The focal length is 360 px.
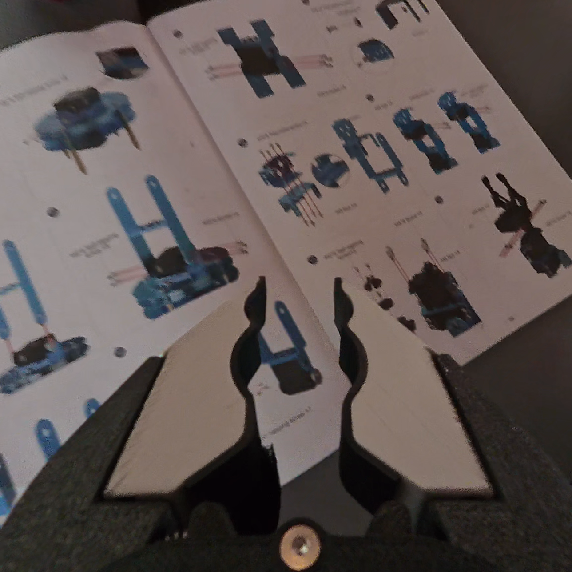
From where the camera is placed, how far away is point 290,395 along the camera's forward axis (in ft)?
0.59

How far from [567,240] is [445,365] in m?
0.21

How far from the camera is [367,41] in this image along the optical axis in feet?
0.88

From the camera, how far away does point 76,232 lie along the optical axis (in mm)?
198

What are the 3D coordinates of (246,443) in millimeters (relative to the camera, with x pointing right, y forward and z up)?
(-8, 69, -32)

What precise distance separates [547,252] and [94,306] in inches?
10.66

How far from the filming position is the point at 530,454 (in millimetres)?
64

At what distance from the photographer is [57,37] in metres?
0.23

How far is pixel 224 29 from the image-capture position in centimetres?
25.5

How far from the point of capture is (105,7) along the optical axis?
0.842ft

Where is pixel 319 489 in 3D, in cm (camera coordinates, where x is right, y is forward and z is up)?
(1.7, 17.1, -10.4)

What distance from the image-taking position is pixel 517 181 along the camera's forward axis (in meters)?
0.24

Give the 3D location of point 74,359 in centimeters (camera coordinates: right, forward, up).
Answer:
(-10.3, 17.9, -3.7)

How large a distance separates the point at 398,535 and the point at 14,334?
19.8 cm

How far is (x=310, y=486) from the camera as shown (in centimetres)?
17.1
